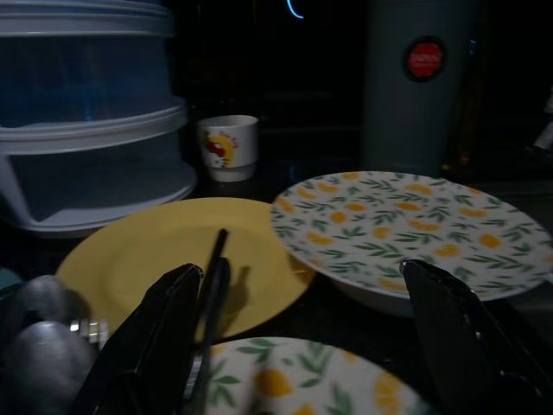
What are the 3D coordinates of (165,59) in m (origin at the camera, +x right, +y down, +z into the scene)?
(-0.156, -0.200, 0.476)

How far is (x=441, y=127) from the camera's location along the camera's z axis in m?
0.445

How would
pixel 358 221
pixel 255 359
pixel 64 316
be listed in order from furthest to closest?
pixel 358 221 → pixel 64 316 → pixel 255 359

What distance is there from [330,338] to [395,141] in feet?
0.983

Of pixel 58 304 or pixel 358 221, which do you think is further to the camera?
pixel 358 221

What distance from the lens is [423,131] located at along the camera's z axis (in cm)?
44.2

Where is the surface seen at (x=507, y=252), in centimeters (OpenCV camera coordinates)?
(15.2, 3.1, 23.3)

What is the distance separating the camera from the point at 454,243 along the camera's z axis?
0.249 meters

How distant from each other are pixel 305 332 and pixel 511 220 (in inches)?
7.00

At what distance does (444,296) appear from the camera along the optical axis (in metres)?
0.086

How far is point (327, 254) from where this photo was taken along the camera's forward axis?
239 millimetres

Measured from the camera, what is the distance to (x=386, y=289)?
20.1cm

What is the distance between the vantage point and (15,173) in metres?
0.352

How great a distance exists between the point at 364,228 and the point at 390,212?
0.038 meters

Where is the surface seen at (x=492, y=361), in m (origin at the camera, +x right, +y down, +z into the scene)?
(0.041, 0.031, 0.068)

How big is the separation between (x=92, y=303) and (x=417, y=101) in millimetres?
404

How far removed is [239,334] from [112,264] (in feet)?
0.511

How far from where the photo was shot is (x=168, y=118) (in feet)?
1.310

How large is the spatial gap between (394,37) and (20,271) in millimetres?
464

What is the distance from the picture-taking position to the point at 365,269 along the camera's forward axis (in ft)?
0.732

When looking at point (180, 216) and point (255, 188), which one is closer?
point (180, 216)

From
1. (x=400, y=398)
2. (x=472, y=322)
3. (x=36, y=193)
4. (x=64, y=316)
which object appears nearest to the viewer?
(x=472, y=322)
